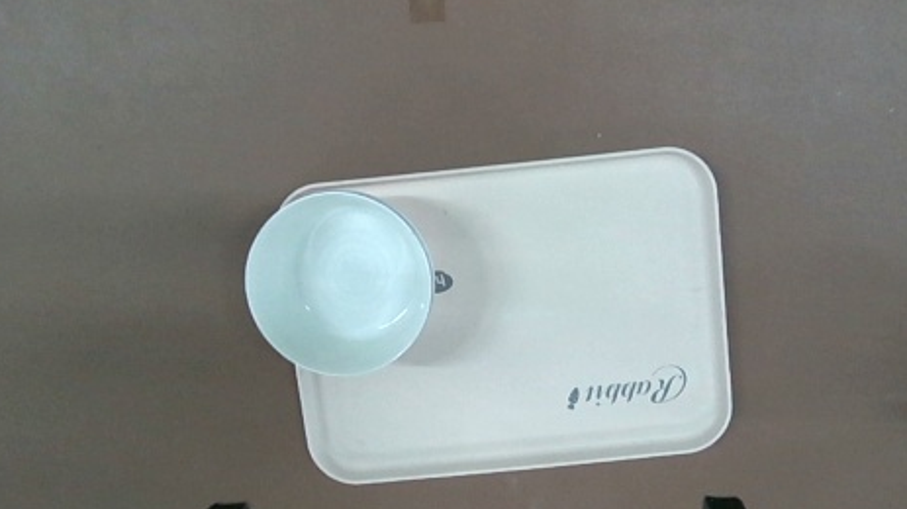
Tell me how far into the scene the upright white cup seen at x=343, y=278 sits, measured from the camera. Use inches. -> 20.5 in.
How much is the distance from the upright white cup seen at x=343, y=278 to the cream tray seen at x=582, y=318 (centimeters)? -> About 16.9 cm, straight-line.
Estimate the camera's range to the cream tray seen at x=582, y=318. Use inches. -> That's 21.2 in.
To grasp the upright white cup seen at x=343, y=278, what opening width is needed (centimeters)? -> Around 11.7 cm across.
